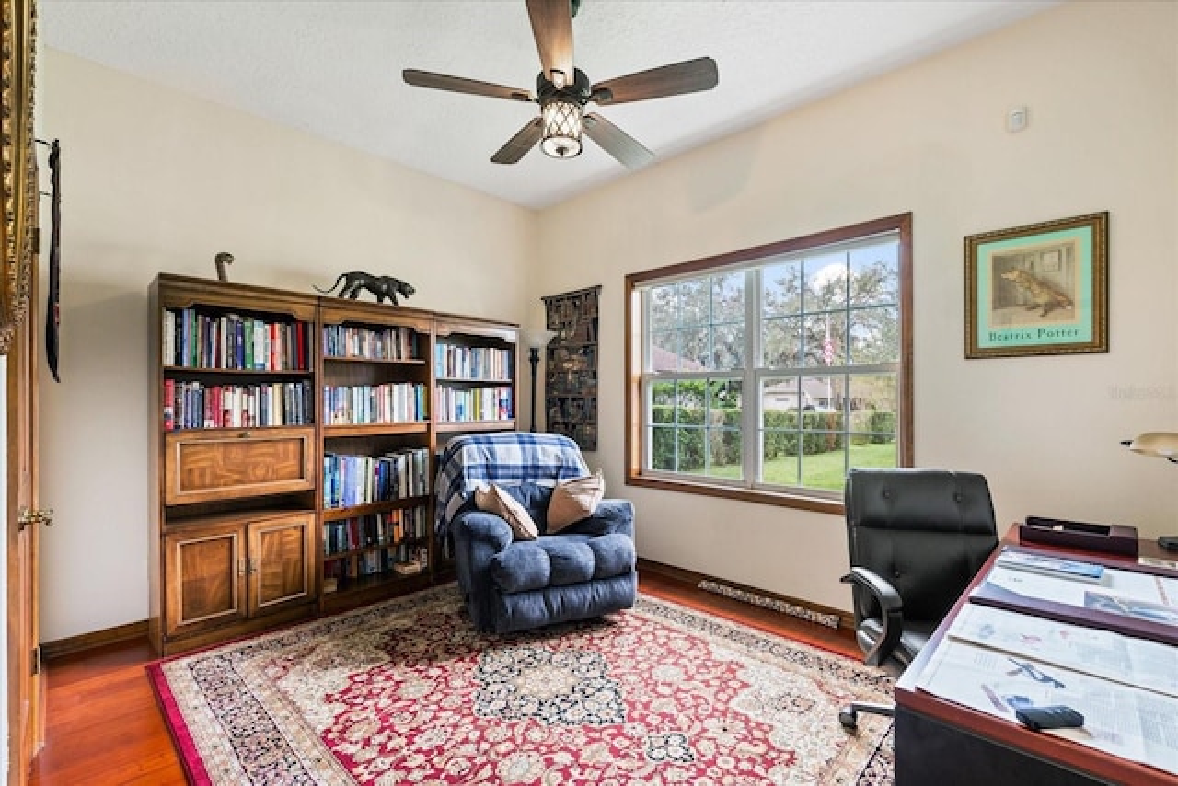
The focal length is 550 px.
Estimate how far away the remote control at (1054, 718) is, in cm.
87.1
